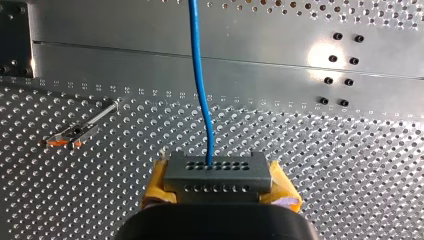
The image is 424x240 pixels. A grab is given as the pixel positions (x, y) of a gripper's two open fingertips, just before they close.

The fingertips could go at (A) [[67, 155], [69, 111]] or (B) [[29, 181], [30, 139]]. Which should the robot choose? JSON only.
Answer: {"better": "A", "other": "misses"}

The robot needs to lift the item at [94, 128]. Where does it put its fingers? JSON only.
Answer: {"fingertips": [[69, 116], [72, 151]]}

